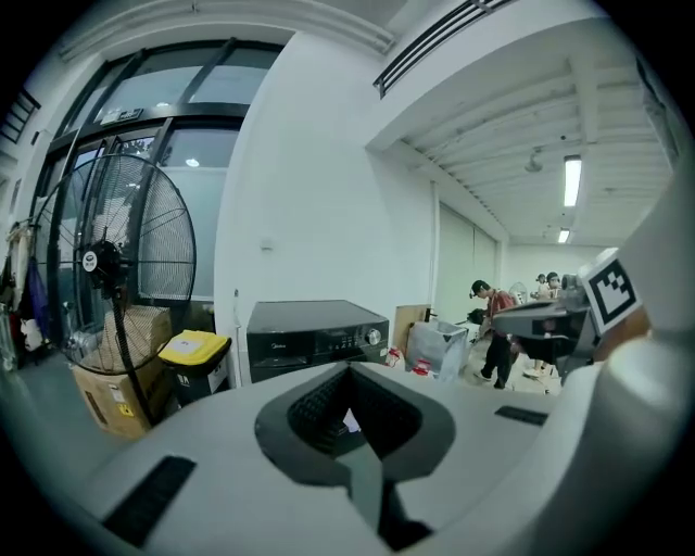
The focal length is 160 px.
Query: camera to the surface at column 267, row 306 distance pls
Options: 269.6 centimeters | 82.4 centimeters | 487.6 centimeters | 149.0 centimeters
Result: 82.4 centimeters
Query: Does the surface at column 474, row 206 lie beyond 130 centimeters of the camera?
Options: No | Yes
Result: Yes
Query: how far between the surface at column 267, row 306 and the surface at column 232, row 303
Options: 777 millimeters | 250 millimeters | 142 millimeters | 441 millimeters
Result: 441 millimeters
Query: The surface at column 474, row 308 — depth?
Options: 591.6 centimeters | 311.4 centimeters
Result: 311.4 centimeters
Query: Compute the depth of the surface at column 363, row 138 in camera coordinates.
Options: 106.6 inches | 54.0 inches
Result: 54.0 inches
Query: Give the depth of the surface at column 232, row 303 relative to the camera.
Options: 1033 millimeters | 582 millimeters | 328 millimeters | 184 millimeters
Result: 1033 millimeters
